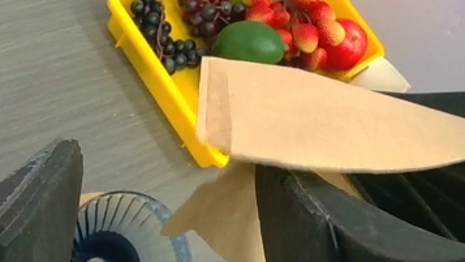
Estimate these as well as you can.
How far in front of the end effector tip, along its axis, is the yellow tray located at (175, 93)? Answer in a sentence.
Looking down the gripper's axis, the fingertips are behind the yellow tray located at (175, 93) by 28.9 centimeters.

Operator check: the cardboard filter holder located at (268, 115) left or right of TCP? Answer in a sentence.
In this image, the cardboard filter holder located at (268, 115) sits on the gripper's right.

